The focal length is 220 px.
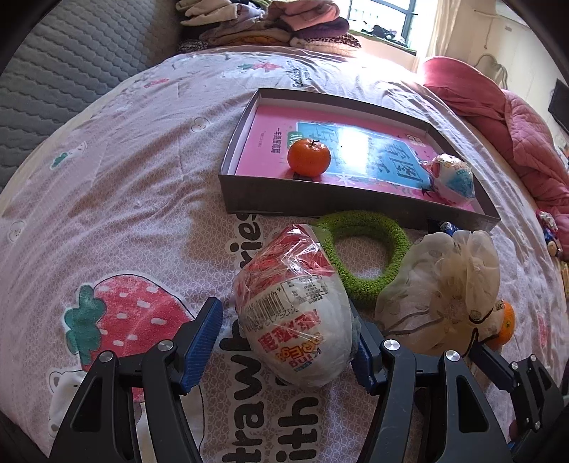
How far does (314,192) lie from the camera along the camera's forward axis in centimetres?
15.1

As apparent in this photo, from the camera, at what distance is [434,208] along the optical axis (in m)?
0.152

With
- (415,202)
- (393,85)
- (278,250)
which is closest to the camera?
(278,250)

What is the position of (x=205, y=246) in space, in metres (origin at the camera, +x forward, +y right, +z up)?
(0.148, -0.053, -0.002)

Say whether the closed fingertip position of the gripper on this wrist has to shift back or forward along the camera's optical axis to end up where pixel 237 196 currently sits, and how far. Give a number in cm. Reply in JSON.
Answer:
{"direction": "forward", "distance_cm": 2.8}

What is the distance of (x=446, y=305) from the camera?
3.66 inches

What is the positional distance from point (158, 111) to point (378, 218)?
1.159 ft

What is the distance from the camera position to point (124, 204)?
0.164m

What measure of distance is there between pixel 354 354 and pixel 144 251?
0.149 metres

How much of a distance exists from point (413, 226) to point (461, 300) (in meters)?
0.096

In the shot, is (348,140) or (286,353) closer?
(286,353)

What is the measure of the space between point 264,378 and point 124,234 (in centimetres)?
14.9

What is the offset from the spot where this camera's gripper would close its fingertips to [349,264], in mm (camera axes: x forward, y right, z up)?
(17, 48, 21)

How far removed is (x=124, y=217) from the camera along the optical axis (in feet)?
0.507

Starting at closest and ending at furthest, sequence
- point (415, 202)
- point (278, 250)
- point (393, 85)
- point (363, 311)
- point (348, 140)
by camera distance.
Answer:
point (278, 250), point (363, 311), point (415, 202), point (348, 140), point (393, 85)

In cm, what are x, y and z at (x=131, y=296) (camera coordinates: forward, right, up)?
(11.5, -9.7, -3.4)

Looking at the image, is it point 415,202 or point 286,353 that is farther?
point 415,202

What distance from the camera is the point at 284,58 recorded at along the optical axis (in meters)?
0.486

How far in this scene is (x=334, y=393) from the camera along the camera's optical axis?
0.100 m

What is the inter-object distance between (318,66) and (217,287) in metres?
0.638

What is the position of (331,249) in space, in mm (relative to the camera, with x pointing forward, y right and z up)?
(130, 30, -3)

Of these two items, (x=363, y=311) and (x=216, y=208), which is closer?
(x=363, y=311)

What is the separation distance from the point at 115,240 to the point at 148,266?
0.149ft

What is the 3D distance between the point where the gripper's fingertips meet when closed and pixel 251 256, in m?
0.036

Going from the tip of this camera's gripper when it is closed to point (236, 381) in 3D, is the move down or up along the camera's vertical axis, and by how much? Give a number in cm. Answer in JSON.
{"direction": "down", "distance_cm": 3.9}

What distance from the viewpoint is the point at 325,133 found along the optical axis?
248 millimetres

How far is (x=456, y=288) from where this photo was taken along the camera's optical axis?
0.089 meters
